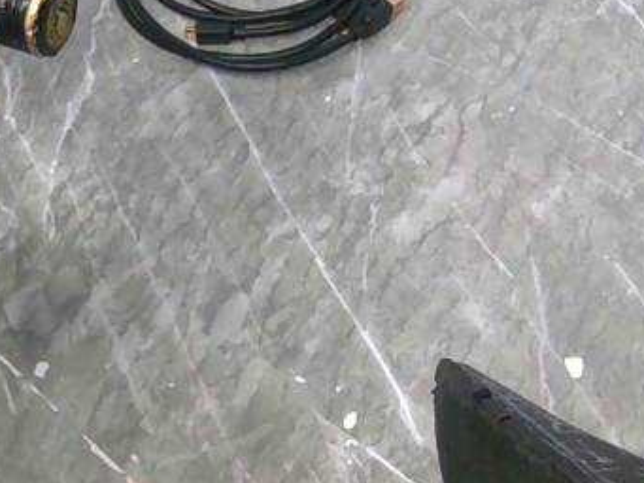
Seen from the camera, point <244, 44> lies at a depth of 44.9 cm.
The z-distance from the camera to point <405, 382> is 37.5 cm.
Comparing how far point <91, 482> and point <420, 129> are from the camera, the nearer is point <91, 482>.
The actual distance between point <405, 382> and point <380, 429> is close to 2.5 cm.
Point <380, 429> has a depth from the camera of 36.4 cm.
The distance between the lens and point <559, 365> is 38.4 cm.
